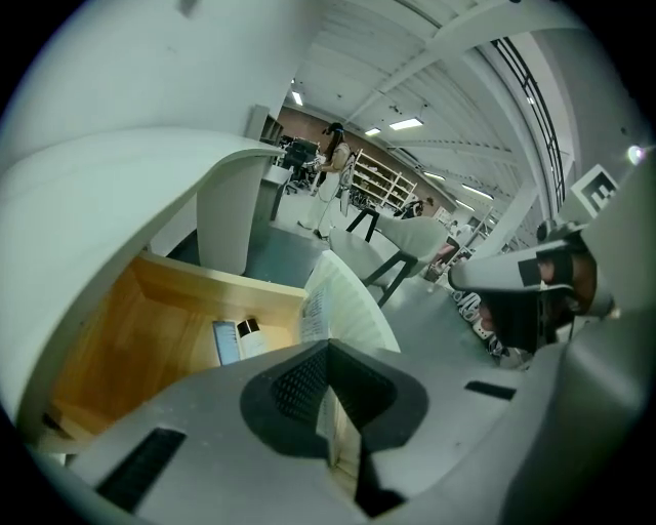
Query: Give the 3D distance separating the point at 260,264 and the makeup at 252,340.
Result: It comes to 0.9 metres.
Query: Hey, which is nearer the camera, the point at 205,149 or the point at 302,147?
Result: The point at 205,149, I think.
Query: So how far away from us is the makeup at 252,340 in this picture?
Result: The camera is 0.2 metres from the makeup at 252,340.
Query: How far does the camera sit from the point at 449,320?
Result: I'd say 1.8 metres.
Query: Along the viewing direction, how far away is the point at 295,122?
Result: The camera is 4.2 metres from the point at 295,122.
Query: i need the depth for the point at 260,264
Result: Close to 1.1 metres.
